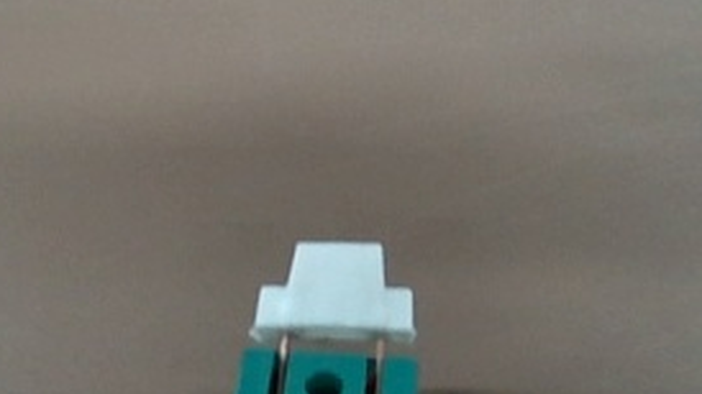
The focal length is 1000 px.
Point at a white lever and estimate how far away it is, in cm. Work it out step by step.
Position in the image: (336, 292)
Endpoints: (260, 291), (411, 291)
Apparent size = 411 − 260 = 151 px
True size ≈ 3.7 cm
Distance = focal length × true size / apparent size = 1000 × 3.7 / 151 = 24.5 cm
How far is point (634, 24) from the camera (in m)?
0.40
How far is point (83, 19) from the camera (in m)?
0.43
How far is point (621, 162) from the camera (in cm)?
34.2
